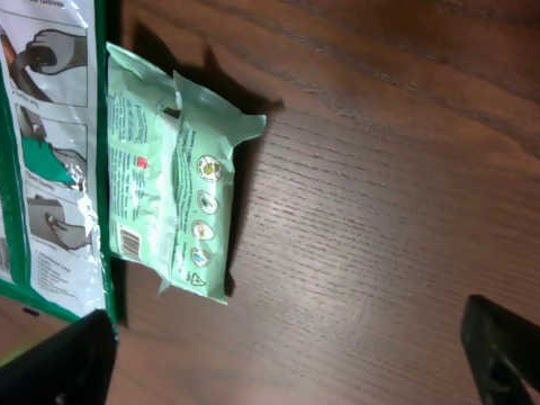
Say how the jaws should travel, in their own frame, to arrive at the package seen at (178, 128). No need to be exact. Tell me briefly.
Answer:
About 4 centimeters left, 3 centimeters up and 9 centimeters forward.
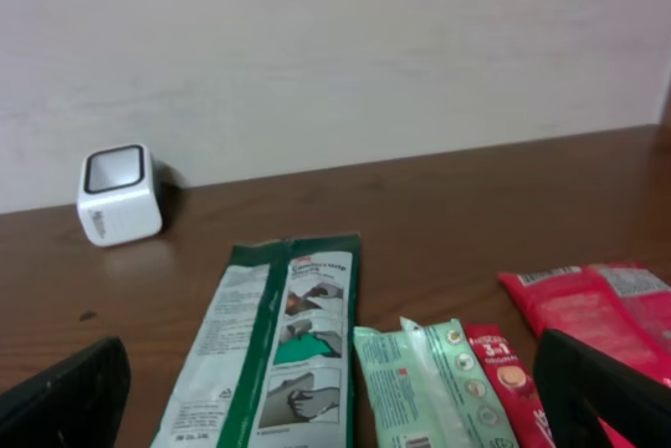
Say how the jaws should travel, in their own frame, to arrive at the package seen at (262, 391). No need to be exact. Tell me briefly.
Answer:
About 4 centimeters left, 14 centimeters down and 13 centimeters forward.
